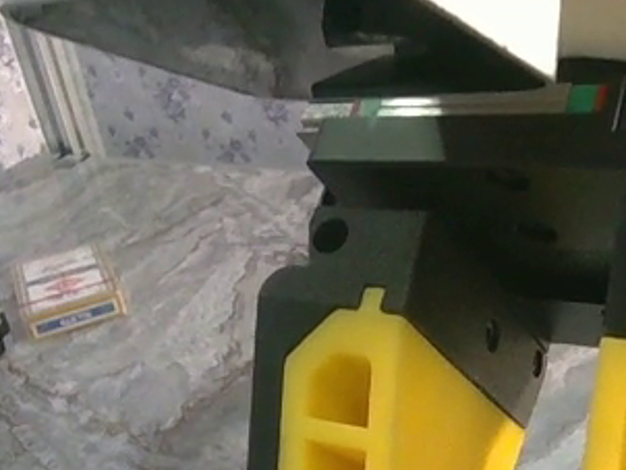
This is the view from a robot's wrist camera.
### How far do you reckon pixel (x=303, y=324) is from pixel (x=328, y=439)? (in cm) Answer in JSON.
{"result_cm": 1.7}

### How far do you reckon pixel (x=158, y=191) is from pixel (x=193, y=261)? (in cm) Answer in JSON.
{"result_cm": 14.8}

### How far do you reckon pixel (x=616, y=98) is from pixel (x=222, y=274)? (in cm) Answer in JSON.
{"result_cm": 48.8}

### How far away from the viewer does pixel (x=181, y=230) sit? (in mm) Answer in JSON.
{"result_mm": 656}

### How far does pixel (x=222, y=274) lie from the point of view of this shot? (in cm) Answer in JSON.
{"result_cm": 58.2}

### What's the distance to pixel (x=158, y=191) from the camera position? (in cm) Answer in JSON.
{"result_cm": 73.3}

